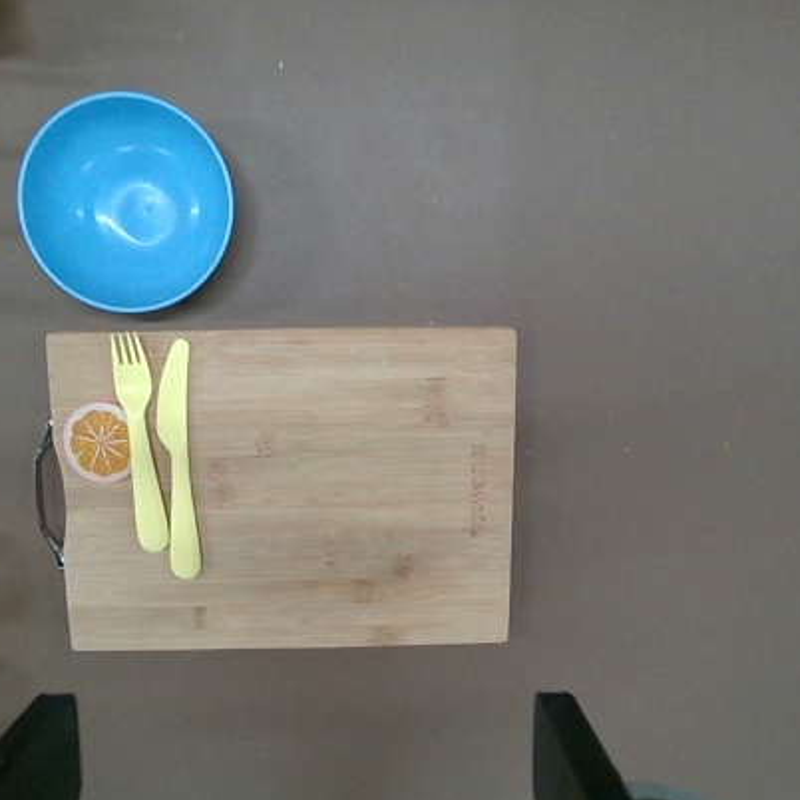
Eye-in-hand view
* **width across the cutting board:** 323 mm.
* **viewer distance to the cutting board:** 557 mm.
